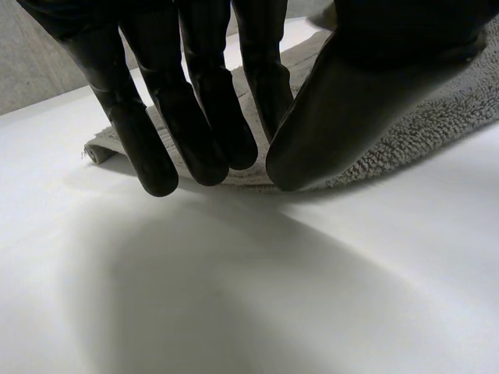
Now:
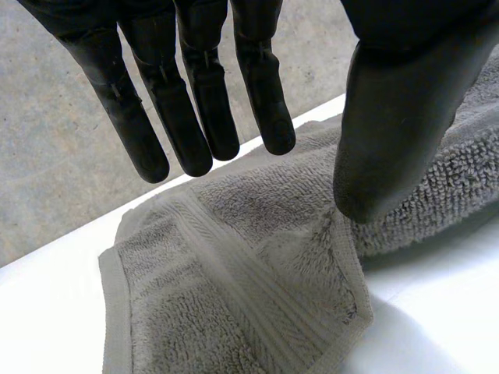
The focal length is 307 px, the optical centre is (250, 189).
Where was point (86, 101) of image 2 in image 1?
out of view
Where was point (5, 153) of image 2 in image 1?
out of view
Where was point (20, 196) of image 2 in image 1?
out of view
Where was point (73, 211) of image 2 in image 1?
out of view
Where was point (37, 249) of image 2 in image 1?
out of view
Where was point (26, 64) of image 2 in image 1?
out of view
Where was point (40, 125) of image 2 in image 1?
out of view
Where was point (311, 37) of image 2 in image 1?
out of view
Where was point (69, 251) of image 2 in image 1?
out of view
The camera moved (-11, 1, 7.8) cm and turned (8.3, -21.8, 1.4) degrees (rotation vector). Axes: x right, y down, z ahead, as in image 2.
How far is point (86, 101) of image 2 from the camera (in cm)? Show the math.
In image 1: out of view, so can't triangulate
Depth by eye ≈ 54.6 cm
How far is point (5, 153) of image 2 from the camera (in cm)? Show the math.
In image 1: out of view, so can't triangulate
Depth by eye ≈ 51.2 cm
